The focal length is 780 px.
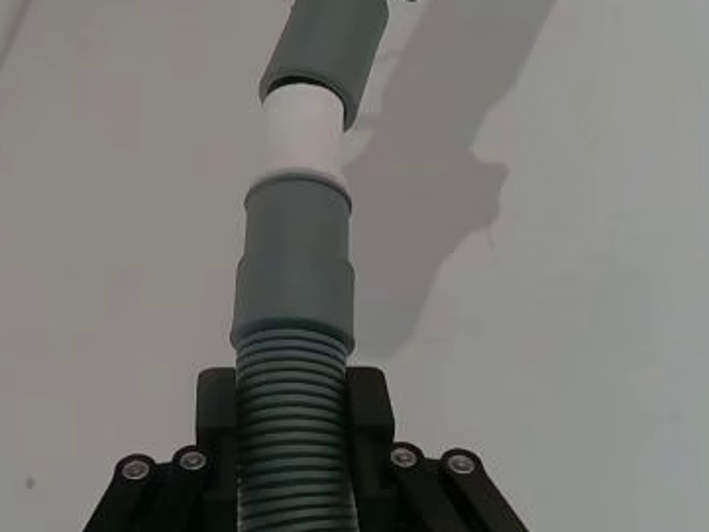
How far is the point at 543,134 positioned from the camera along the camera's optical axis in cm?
37.3

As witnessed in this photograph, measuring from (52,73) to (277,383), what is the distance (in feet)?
1.606

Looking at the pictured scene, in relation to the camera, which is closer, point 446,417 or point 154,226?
point 446,417

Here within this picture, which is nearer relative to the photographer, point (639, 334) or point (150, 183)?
point (639, 334)

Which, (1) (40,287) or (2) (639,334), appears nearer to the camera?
(2) (639,334)

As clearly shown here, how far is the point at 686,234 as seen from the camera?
1.059ft

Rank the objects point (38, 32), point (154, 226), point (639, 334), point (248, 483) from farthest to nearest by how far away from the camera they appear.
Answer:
point (38, 32) → point (154, 226) → point (639, 334) → point (248, 483)

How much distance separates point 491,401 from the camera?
12.09 inches

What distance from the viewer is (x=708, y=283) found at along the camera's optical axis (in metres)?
0.310

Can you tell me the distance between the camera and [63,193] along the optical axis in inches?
18.96

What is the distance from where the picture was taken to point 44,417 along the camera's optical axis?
0.386 metres

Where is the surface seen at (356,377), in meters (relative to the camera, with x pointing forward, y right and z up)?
(0.168, 0.000, -0.024)

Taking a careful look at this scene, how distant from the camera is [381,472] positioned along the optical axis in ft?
0.503

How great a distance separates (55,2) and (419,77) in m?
0.373

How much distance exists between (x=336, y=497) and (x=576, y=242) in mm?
213

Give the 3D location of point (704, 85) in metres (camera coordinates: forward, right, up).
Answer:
(0.360, 0.153, 0.079)

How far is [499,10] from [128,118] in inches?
9.51

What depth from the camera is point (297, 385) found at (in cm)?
16.4

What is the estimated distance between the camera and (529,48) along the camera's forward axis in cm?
40.7

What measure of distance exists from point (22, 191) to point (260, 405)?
40.1cm

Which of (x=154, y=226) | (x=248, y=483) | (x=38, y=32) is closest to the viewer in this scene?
(x=248, y=483)

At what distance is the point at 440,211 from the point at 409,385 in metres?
0.091

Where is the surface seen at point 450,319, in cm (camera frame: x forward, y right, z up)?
(33.4, 4.0, -2.3)
